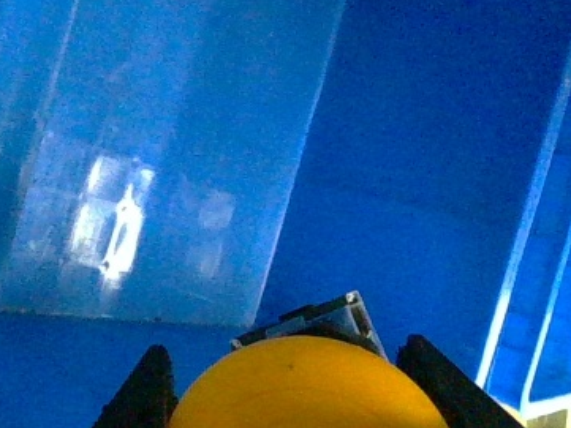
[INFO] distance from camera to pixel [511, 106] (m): 0.411
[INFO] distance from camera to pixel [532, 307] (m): 0.547
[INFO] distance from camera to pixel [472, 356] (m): 0.400
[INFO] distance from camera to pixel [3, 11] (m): 0.120
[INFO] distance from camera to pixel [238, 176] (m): 0.424
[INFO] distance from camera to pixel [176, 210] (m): 0.385
